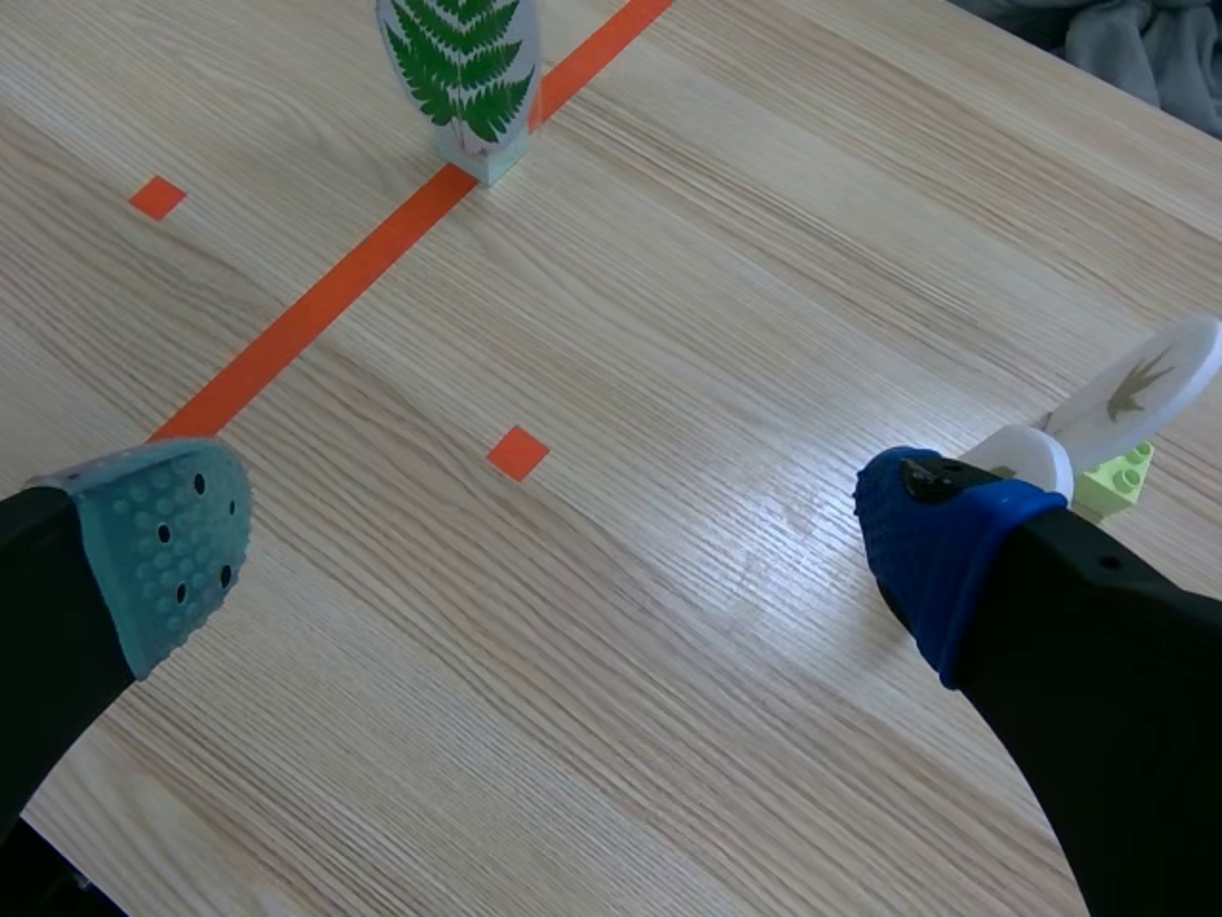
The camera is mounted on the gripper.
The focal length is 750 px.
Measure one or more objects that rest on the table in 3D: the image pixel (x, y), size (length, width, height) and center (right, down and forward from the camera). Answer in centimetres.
1. green fern leaf cutout: [491, 109]; [3.0, 1.0, 5.7]; [-5.3, -14.9, 35.0] cm
2. green fern leaf cutout: [430, 94]; [3.5, 0.7, 6.1]; [-8.8, -16.3, 35.0] cm

